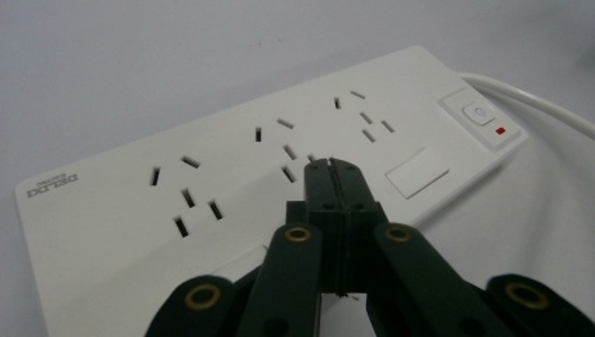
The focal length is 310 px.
Query: Order the point at (115, 183) and the point at (75, 17) by distance to the camera: which is closest?
Result: The point at (115, 183)
Query: How far back from the lens is the point at (411, 115)?
Result: 6.0 inches
Query: Could you estimate how far the point at (313, 127) is from the camera?
Result: 5.4 inches
Query: closer one? the point at (389, 113) / the point at (424, 56)
Result: The point at (389, 113)
Query: Tell me the distance from the camera to the point at (107, 323).
Result: 3.3 inches
